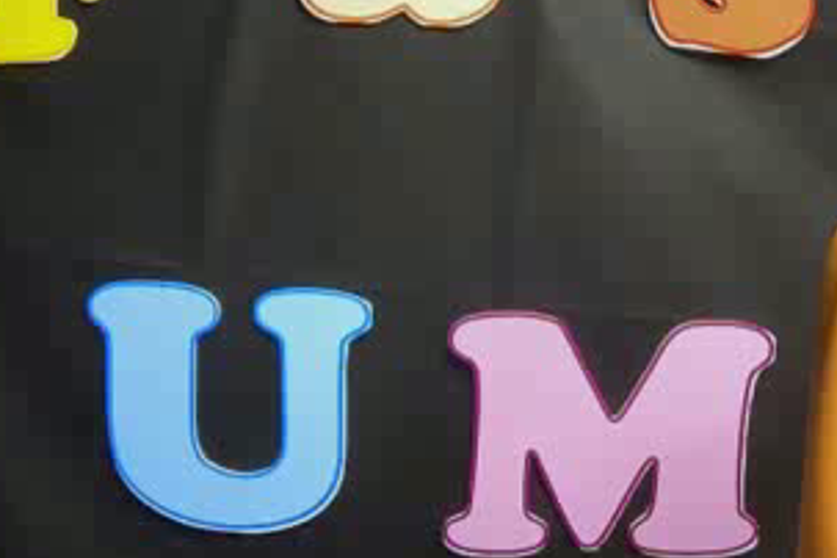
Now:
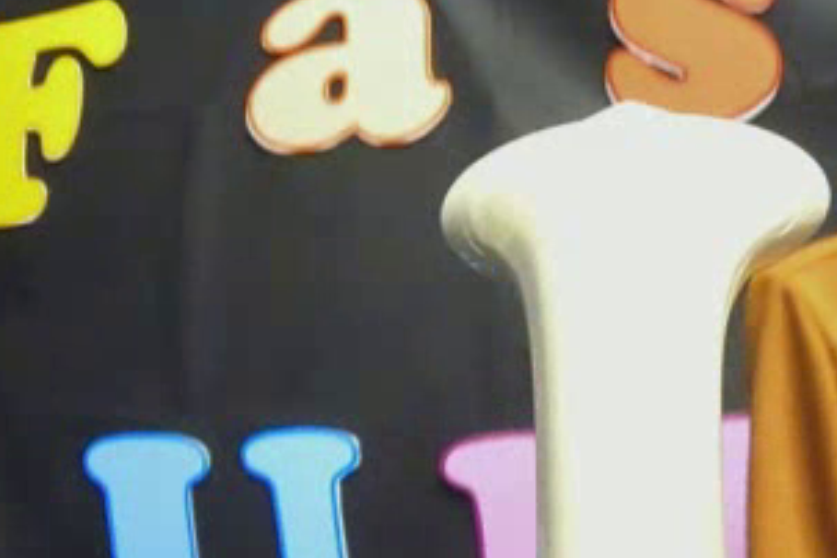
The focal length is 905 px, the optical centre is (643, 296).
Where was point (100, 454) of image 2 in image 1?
[106, 299]
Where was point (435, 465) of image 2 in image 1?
[443, 336]
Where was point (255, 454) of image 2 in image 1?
[267, 310]
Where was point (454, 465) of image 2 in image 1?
[462, 338]
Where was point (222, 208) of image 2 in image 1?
[259, 68]
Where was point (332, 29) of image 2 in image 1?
out of view
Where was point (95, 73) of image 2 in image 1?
out of view
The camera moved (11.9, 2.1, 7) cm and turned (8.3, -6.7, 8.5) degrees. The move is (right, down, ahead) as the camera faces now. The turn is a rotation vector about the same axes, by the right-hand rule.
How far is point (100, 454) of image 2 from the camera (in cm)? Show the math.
Same point in image 1: (106, 299)
Lens distortion: too large to triangulate
Depth by eye ≈ 83.8 cm
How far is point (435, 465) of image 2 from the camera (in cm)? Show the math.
Same point in image 1: (443, 336)
Lens distortion: too large to triangulate
Depth by eye ≈ 87.5 cm
